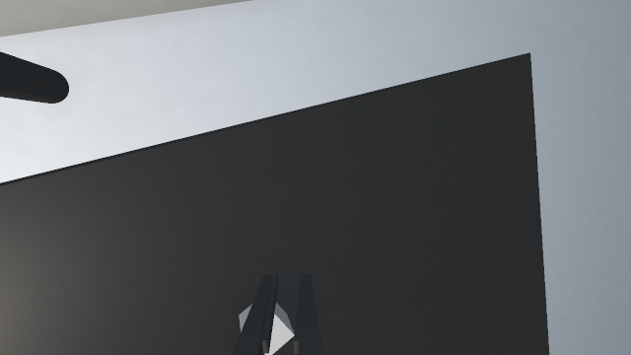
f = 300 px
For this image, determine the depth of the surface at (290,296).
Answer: 28.3 centimetres
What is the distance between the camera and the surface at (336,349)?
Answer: 30.8 centimetres
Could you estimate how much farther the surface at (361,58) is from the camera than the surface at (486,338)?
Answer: 67.4 centimetres
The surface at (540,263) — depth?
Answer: 38.0 centimetres
